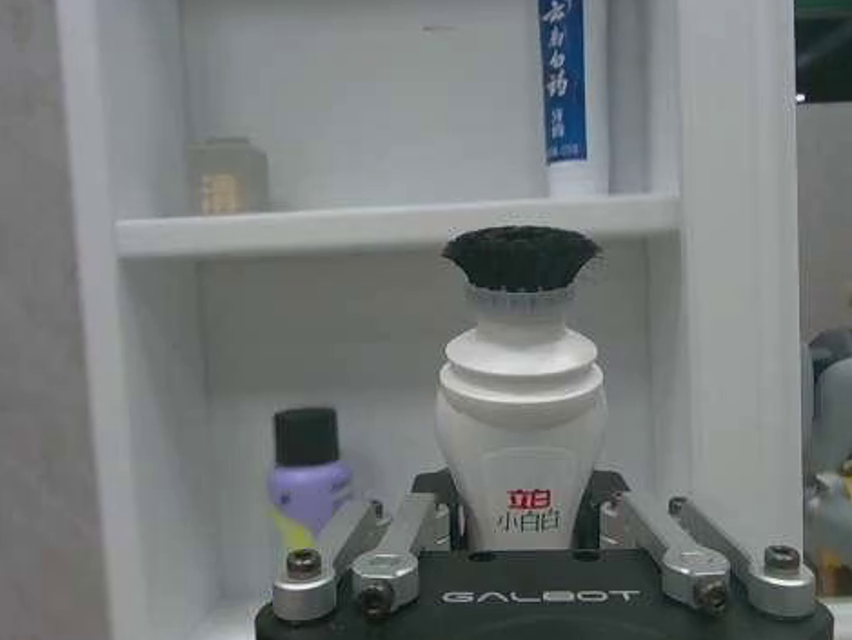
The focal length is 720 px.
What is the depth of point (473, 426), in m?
0.179
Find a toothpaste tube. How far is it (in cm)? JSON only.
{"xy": [569, 26], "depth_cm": 36.3}
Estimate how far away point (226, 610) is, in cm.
41.1
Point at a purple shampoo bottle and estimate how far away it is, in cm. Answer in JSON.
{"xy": [309, 479], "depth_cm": 36.3}
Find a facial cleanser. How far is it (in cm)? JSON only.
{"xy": [522, 417], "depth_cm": 17.4}
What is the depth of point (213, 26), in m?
0.398
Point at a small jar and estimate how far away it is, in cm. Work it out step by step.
Location: (226, 175)
Opposite edges: (191, 178), (267, 174)
Size in pixels = √((267 − 191)² + (178 − 174)²) = 76 px
Physical size ≈ 3.7 cm
Depth = focal length × physical size / size in pixels = 720 × 3.7 / 76 = 35.1 cm
